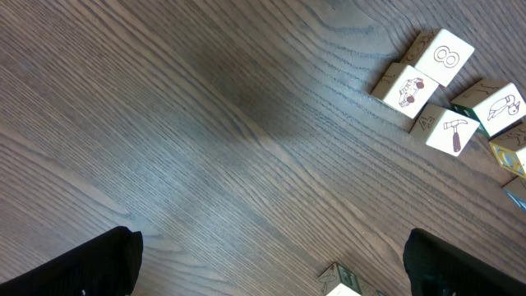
Robot self-check: advance 200 mm in gripper direction; still short of the pale cube at x=439, y=53? True or false?
false
What lateral offset separates the pale cube at x=439, y=53 from the gripper's fingertips? Tell me briefly.
125 mm to the right or so.
What's the lateral misalignment of the hammer cube at x=445, y=128 relative to the jaws? Answer in a sentence.
It comes to 142 mm to the right.
